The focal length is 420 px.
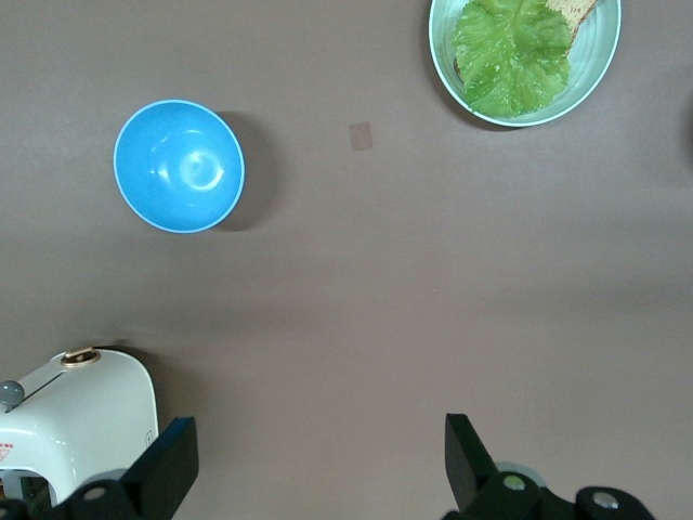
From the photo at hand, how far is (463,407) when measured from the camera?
543 mm

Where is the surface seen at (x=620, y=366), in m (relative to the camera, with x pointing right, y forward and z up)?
(0.346, 0.531, -0.130)

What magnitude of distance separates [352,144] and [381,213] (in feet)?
0.280

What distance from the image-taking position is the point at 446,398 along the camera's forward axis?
0.540 meters

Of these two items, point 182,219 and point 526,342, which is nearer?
point 182,219

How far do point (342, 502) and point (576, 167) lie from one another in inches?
20.61

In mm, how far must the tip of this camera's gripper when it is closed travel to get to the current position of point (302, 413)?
405

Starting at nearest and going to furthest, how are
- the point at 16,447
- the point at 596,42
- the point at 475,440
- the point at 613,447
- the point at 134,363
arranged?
the point at 475,440 < the point at 16,447 < the point at 596,42 < the point at 134,363 < the point at 613,447

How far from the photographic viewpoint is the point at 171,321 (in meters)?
0.517

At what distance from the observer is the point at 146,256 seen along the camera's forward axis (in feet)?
1.643

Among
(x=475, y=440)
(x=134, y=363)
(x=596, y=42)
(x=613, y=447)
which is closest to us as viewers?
(x=475, y=440)

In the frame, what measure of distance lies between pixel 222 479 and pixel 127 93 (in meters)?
0.498

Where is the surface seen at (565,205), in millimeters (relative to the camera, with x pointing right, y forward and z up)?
(253, 490, 70)

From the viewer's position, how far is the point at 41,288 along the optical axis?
0.508m

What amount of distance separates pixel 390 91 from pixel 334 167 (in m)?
0.104

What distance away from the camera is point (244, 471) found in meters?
0.562

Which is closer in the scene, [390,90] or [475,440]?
[475,440]

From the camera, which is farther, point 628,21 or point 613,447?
point 613,447

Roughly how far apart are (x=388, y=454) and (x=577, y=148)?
44.6cm

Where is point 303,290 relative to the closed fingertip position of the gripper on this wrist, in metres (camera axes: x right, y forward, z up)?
(-0.046, 0.345, 0.031)

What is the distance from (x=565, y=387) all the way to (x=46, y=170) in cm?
68.5

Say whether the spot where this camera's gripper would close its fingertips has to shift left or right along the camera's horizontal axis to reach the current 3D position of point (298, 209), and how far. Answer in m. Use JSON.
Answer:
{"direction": "left", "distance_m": 0.050}

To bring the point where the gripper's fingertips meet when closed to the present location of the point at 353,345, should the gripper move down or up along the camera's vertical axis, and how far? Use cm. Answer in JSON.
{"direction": "down", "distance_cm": 3.8}

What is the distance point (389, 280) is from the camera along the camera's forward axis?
507 millimetres

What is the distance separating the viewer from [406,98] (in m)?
0.465

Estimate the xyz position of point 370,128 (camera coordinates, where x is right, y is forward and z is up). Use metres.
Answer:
(0.024, 0.471, 0.153)

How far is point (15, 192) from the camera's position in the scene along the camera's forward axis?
1.588 feet
